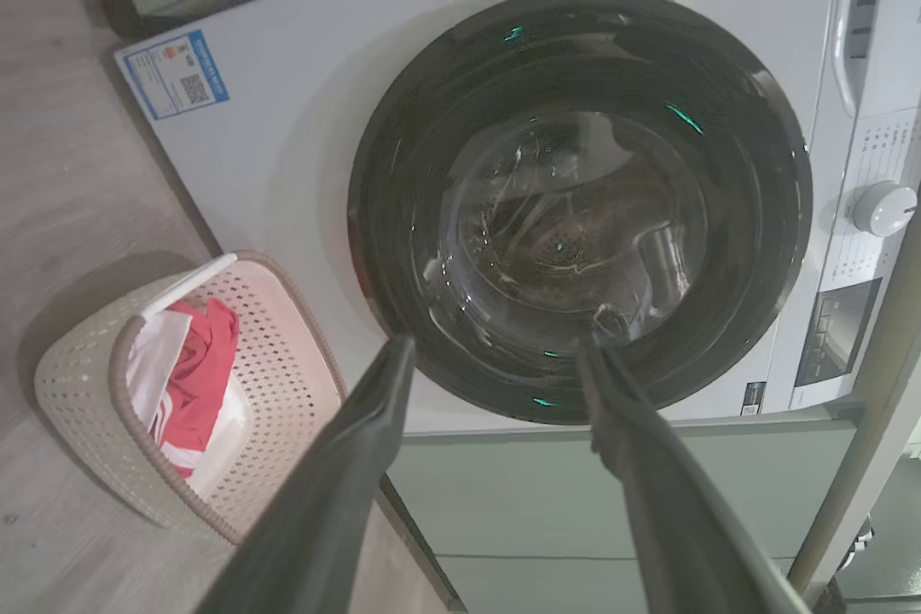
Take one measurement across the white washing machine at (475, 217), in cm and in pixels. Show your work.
Physical span ≈ 81.3 cm
Edge pixels: (204, 217), (909, 217)
Span in the image = 909 - 204 = 705 px
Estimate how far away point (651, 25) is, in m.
0.339
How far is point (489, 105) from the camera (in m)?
0.408
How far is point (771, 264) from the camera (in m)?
0.439
